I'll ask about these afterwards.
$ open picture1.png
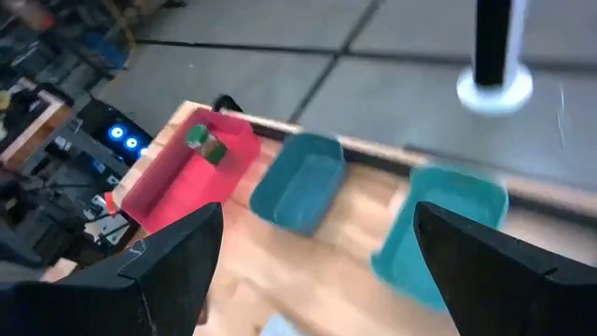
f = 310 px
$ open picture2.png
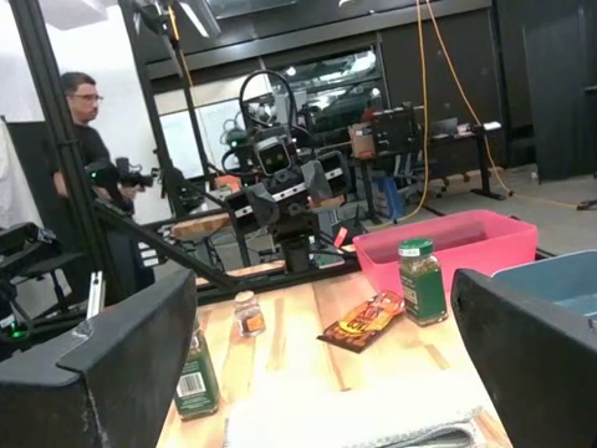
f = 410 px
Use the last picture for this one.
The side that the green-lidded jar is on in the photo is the right.
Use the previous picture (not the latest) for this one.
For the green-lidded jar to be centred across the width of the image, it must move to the right.
